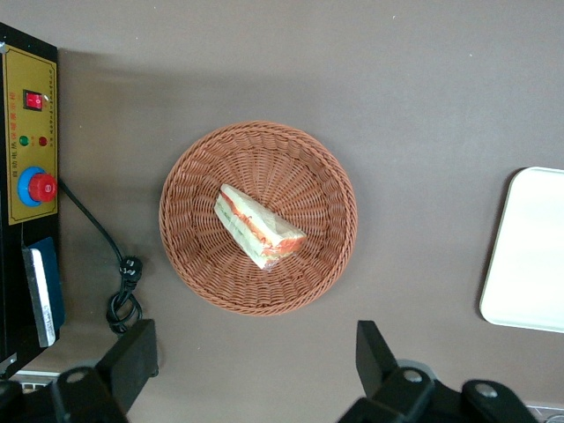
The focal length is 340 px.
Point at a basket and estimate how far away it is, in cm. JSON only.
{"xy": [189, 264], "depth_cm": 53.6}
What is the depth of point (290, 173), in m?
0.53
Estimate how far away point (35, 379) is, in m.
0.62
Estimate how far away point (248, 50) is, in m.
0.51
